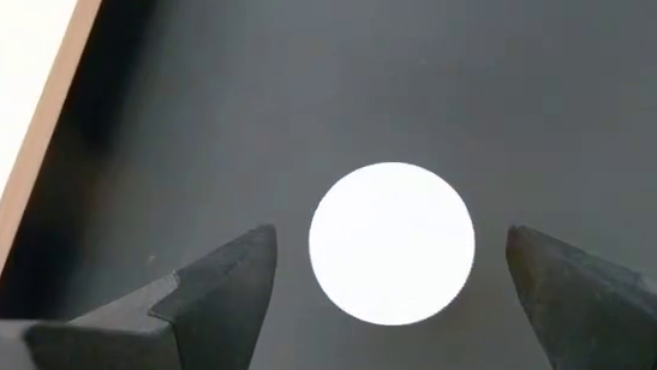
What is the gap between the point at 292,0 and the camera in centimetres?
23.1

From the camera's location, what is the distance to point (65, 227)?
221mm

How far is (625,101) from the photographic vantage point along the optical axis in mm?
169

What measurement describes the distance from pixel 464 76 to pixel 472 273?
0.097 meters

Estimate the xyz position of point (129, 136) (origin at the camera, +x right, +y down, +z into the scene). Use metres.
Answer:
(-0.114, -0.028, 0.229)

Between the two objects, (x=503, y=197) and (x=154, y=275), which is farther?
(x=154, y=275)

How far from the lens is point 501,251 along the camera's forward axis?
16.4 cm

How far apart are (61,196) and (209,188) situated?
91 mm

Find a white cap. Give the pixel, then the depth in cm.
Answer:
(390, 243), 10.8 cm

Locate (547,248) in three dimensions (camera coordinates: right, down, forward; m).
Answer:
(0.049, 0.014, 0.084)

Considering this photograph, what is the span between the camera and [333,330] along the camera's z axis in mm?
171

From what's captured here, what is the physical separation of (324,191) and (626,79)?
0.499 feet

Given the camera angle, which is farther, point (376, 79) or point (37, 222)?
point (37, 222)

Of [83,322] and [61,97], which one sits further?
[61,97]

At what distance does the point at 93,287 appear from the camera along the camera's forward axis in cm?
20.6

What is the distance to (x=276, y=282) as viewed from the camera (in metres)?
0.184

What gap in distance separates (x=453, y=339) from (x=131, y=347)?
0.138m

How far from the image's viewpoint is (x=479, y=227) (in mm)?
169
